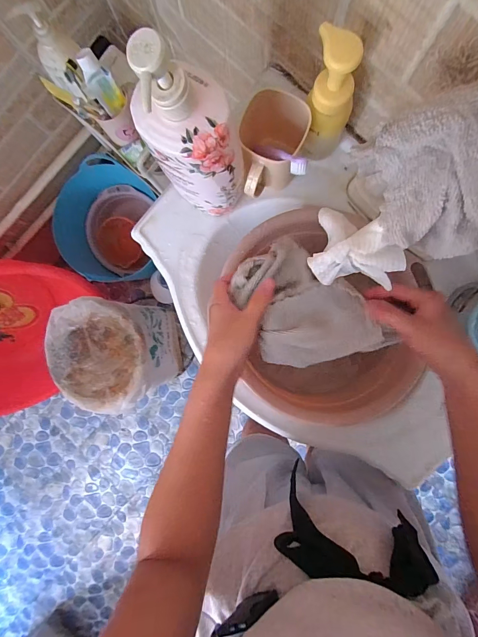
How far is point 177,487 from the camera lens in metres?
0.318

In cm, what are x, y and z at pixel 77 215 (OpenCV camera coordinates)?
(-55.5, -35.5, 109.6)

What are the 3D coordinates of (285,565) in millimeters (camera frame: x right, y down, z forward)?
(48, 251, 323)

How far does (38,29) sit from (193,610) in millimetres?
890

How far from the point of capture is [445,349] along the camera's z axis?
12.32 inches

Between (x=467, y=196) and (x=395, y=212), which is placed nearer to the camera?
(x=467, y=196)

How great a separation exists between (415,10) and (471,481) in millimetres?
449

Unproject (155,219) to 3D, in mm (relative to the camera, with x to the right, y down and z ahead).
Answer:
(-134, -159, 513)

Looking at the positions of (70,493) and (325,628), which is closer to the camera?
(325,628)

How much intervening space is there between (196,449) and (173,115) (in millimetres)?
317

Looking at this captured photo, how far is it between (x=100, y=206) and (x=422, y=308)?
3.634 feet

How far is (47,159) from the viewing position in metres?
0.928

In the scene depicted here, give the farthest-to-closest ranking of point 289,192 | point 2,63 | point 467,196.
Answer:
point 2,63 > point 289,192 > point 467,196

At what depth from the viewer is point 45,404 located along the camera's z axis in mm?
1334

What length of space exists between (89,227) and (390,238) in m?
1.139

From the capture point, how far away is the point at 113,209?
1.144 m

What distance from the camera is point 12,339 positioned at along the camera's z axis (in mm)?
1188

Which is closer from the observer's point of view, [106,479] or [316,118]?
[316,118]

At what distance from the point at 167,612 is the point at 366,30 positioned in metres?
0.598

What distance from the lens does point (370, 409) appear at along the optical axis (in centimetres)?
44.1

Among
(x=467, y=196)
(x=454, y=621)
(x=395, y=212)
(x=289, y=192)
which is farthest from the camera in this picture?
(x=289, y=192)

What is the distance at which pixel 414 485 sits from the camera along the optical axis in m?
0.482

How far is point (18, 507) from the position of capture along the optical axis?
131.1 cm
